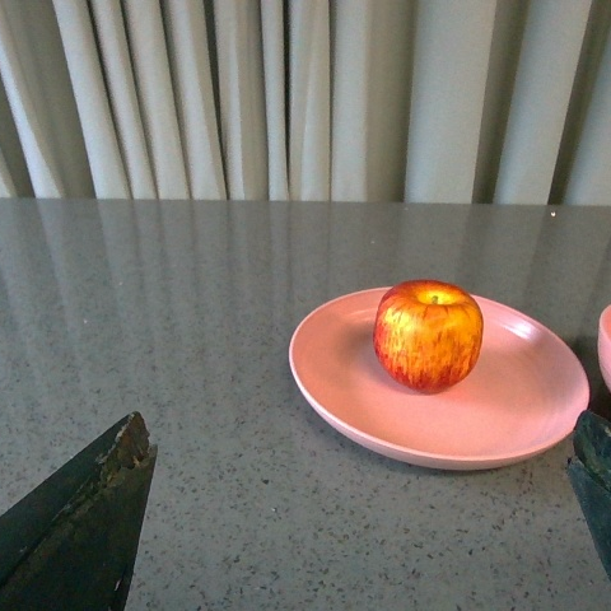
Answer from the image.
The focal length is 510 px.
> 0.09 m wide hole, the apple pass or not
Yes
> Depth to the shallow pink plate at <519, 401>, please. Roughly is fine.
About 0.33 m
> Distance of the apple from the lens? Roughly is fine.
About 0.31 m
